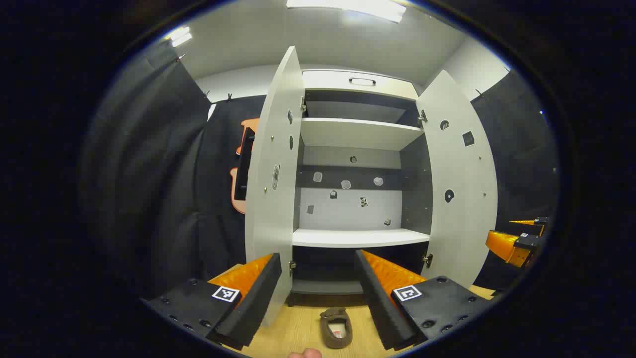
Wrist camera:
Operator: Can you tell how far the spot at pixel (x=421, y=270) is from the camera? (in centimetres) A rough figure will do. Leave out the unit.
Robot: 42
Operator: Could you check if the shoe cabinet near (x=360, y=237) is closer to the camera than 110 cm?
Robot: Yes
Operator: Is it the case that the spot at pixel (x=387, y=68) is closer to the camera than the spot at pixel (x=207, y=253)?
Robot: No
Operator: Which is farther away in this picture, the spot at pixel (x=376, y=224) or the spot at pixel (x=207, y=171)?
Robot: spot at pixel (x=207, y=171)
